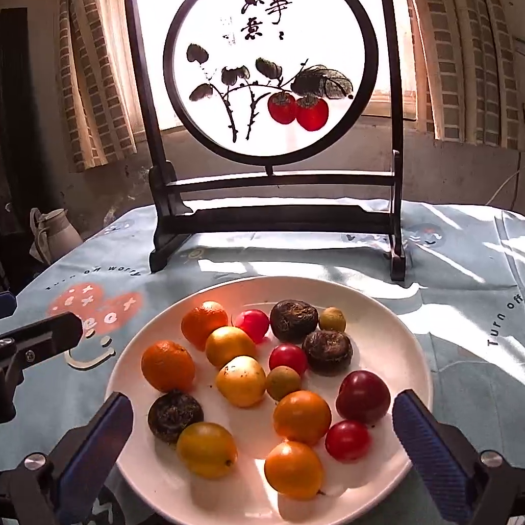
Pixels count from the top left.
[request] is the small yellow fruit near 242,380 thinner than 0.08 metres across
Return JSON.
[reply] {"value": true}
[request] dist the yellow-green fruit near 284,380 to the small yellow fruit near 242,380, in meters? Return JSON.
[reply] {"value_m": 0.031}
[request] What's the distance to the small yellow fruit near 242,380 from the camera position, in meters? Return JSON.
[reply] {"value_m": 0.224}
